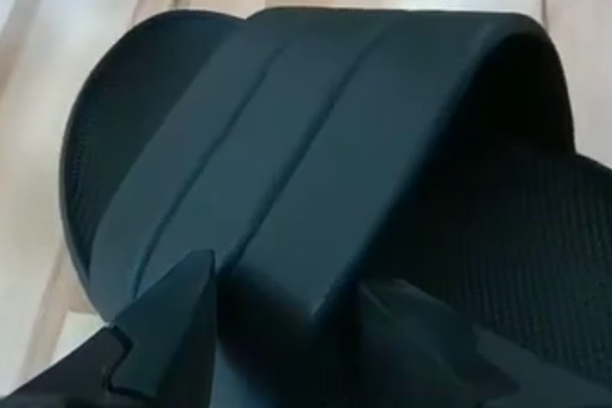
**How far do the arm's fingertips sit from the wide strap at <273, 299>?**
1.0 cm

